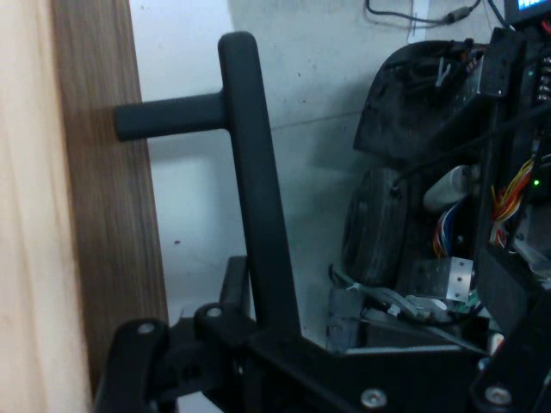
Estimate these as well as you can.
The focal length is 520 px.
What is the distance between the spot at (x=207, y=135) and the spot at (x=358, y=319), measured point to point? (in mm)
I get 433 mm.

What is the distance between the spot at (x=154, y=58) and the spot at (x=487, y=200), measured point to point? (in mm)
I get 366 mm.

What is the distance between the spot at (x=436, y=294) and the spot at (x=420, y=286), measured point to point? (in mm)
I get 54 mm.

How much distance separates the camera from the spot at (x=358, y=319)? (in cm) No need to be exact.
I'd estimate 63 cm.

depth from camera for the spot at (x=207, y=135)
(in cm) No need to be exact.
It's about 25 cm away.

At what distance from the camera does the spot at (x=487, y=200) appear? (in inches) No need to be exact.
20 in.

